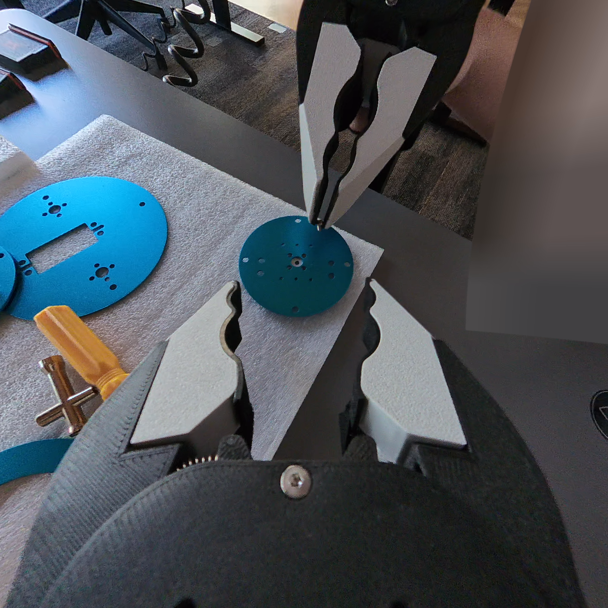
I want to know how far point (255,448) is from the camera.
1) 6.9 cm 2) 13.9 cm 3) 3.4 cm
2)
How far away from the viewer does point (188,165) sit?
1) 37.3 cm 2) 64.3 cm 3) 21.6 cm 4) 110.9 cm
3)
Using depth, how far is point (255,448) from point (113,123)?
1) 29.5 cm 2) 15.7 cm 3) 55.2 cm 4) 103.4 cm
1)
